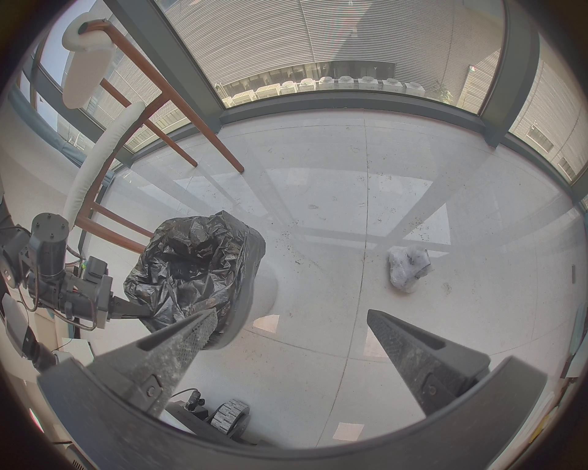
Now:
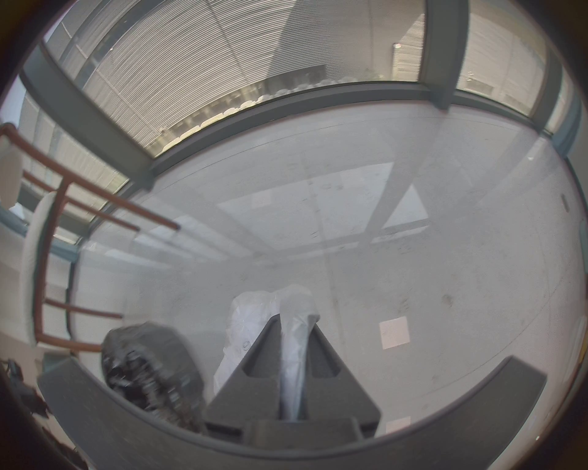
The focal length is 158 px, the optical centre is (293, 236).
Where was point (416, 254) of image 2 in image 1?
[432, 245]
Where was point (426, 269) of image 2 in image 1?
[436, 258]
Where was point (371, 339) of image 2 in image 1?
[382, 295]
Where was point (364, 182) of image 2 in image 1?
[407, 181]
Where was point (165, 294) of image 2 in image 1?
hidden
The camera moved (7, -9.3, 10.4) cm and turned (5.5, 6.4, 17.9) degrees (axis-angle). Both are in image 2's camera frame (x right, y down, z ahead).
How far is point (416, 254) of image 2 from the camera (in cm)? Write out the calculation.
In image 1: (432, 245)
Lens distortion: too large to triangulate
Depth by eye ≈ 29.4 cm
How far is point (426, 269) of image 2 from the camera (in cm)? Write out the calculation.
In image 1: (436, 258)
Lens distortion: too large to triangulate
Depth by eye ≈ 27.8 cm
